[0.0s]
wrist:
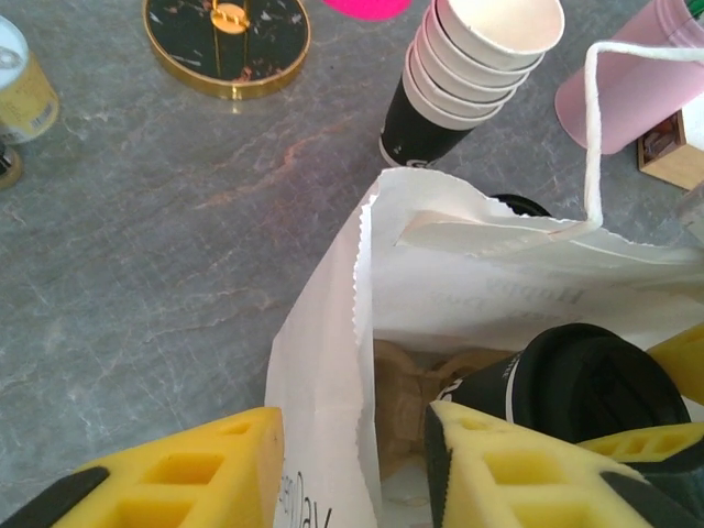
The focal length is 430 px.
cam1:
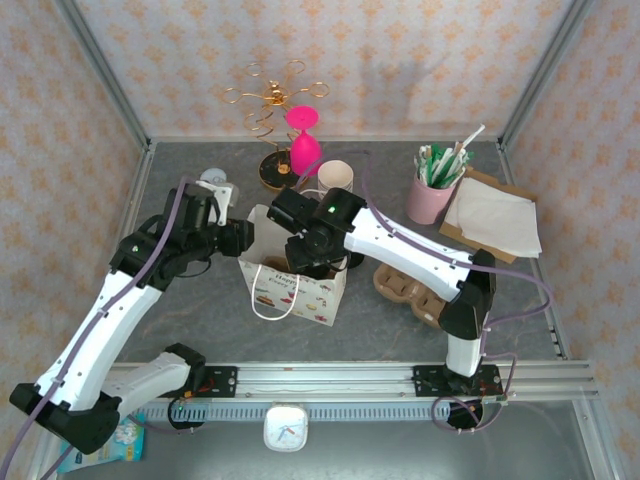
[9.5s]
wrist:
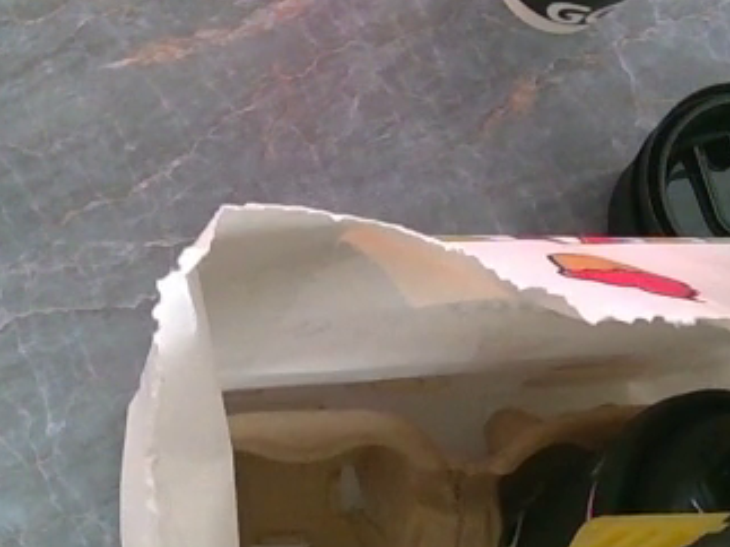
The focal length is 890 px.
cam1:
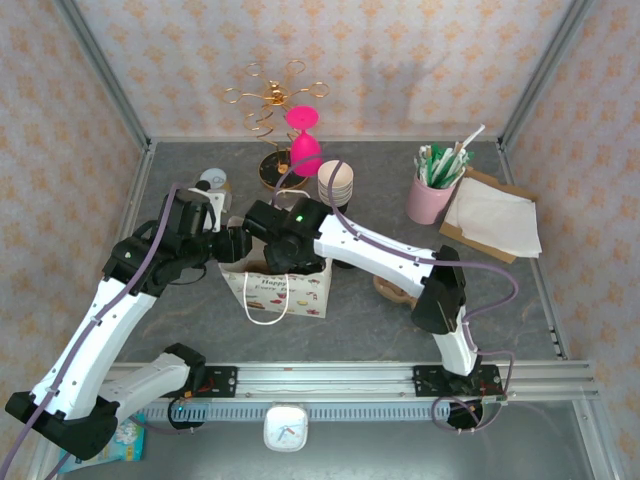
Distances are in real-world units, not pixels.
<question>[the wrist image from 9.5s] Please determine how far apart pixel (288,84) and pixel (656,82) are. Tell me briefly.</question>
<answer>Roughly 7.3 inches.</answer>
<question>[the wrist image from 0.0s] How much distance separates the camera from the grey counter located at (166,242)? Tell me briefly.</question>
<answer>Somewhere near 14.0 inches.</answer>
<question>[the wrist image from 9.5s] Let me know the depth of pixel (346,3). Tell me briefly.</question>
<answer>The depth is 16.0 inches.</answer>
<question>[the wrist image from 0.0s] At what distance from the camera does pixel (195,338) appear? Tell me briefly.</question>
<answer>Its depth is about 13.3 inches.</answer>
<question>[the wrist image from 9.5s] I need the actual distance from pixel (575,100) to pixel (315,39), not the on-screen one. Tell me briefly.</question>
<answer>Around 5.0 inches.</answer>
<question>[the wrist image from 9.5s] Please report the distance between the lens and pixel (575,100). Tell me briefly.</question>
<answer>Close to 16.7 inches.</answer>
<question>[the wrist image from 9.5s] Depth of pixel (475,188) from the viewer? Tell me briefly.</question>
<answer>Approximately 15.7 inches.</answer>
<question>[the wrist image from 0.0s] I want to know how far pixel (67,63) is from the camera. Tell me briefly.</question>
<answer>Roughly 15.0 inches.</answer>
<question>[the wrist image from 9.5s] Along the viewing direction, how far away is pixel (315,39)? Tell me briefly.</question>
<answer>The depth is 15.7 inches.</answer>
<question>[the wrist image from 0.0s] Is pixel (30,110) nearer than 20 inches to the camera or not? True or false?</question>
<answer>True.</answer>
